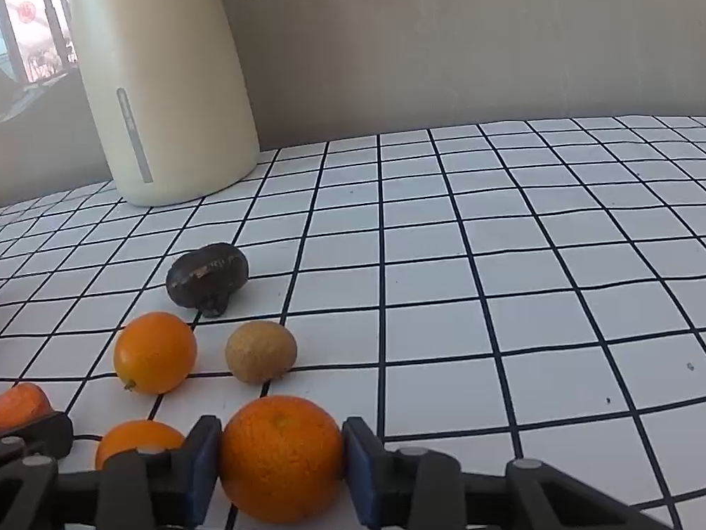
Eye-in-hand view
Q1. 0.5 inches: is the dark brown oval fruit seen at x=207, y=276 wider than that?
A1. yes

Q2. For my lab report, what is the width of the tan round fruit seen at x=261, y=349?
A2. 1.1 inches

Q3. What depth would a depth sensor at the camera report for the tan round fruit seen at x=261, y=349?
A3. 7.8 inches

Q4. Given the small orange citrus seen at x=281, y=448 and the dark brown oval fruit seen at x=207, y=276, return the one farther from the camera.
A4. the dark brown oval fruit

